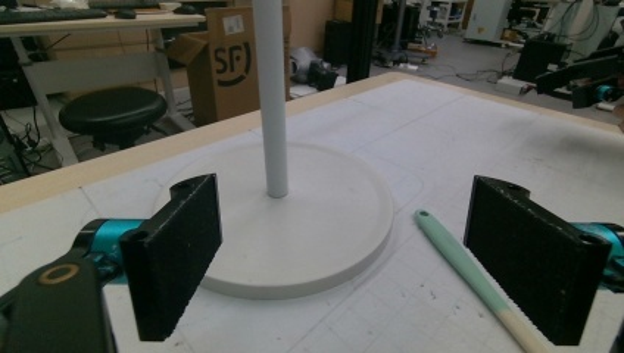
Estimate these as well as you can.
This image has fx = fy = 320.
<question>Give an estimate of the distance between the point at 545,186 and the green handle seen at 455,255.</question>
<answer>~17.9 cm</answer>
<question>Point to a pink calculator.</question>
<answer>not in view</answer>
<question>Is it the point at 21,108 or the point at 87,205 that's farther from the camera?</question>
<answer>the point at 21,108</answer>
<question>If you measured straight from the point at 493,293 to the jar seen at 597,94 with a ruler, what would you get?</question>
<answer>not in the image</answer>
